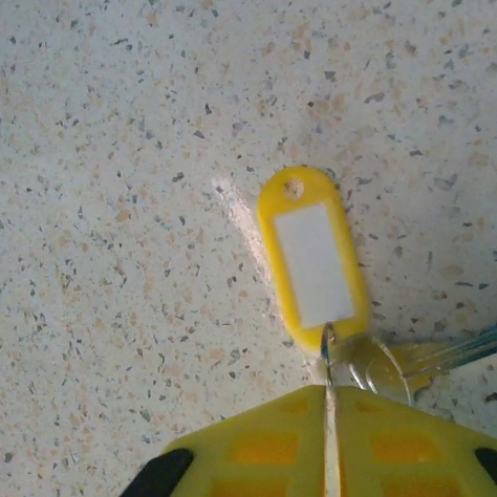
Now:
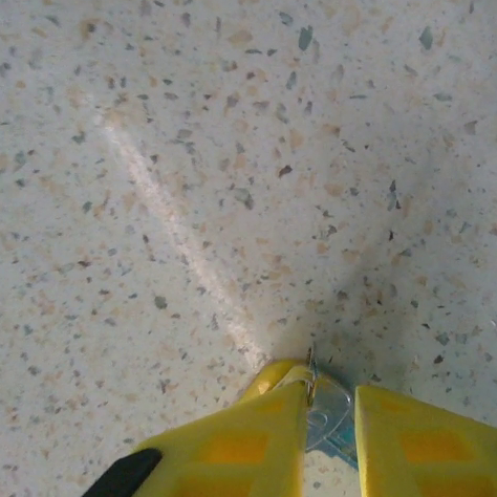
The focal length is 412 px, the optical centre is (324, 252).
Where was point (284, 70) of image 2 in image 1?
[496, 304]
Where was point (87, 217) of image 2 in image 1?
hidden
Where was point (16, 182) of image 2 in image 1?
[229, 374]
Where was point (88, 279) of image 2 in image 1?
hidden
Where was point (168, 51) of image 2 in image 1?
[379, 278]
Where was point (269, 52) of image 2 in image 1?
[481, 286]
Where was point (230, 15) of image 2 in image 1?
[442, 250]
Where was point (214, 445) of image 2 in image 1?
on the gripper
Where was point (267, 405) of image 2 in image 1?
on the gripper
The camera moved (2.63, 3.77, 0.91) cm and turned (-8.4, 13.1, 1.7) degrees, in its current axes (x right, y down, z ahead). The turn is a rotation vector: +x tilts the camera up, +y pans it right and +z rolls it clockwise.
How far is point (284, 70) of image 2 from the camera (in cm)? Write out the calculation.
Same point in image 1: (496, 304)
Lens distortion: small
With the camera's turn undone = (496, 304) rotated by (8.4, -13.1, -1.7) degrees = (393, 238)
Parallax in y = 238 − 70 = 168 px
Pixels from centre = 238 − 252 = -14 px
Depth = (focal length × move down − pixels from centre × move ahead) ÷ parallax = (412 × 3.77 − (-14) × 0.91) ÷ 168 = (1553.24 − (-12.74)) ÷ 168 = 1565.98 ÷ 168 = 9.3 cm
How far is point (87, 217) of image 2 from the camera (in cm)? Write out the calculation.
Same point in image 1: hidden, so can't triangulate
Estimated depth ≈ 10.5 cm
